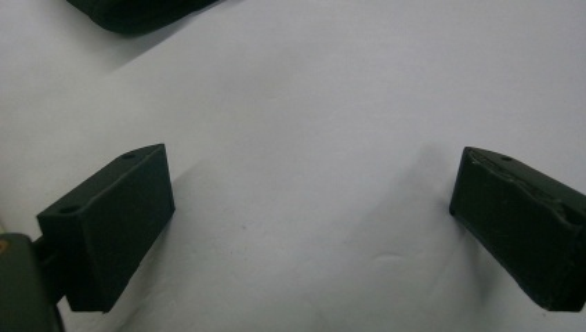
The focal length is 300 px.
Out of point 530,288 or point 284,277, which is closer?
point 530,288

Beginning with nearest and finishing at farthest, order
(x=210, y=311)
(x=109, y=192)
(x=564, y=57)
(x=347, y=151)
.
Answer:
(x=109, y=192) → (x=210, y=311) → (x=347, y=151) → (x=564, y=57)

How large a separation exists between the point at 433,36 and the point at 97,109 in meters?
0.140

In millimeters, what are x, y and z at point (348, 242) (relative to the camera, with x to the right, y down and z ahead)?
(18, 24, 92)

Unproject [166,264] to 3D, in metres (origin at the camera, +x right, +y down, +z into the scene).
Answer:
(-0.037, 0.029, 0.087)

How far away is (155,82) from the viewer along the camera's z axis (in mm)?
115

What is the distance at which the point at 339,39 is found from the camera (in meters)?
0.128

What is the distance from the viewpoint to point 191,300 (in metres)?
0.084

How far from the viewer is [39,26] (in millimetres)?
126

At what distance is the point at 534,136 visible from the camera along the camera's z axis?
0.365 ft

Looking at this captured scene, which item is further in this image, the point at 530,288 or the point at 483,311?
the point at 483,311

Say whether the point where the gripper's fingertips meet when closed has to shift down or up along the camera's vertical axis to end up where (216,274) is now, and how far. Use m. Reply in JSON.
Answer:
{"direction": "down", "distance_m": 0.025}

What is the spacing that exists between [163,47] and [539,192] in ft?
0.437

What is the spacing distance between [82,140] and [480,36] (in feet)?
0.548

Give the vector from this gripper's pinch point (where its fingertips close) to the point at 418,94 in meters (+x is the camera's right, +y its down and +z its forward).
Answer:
(0.039, -0.035, 0.005)

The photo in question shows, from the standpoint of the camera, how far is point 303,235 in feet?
0.303

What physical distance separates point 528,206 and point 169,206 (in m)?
0.091

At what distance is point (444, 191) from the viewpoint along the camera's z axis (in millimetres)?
100

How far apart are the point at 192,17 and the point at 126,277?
0.111 meters

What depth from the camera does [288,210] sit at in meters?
0.096

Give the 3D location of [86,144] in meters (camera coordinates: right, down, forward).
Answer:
(-0.071, -0.007, 0.103)

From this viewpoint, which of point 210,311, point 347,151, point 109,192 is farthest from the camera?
point 347,151

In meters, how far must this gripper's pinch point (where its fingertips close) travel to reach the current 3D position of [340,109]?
0.029

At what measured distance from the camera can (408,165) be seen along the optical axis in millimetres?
104

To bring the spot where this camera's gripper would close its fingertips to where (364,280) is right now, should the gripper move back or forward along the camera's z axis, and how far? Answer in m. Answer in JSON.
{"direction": "back", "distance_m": 0.025}

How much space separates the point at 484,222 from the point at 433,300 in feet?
0.091

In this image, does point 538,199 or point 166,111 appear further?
point 166,111
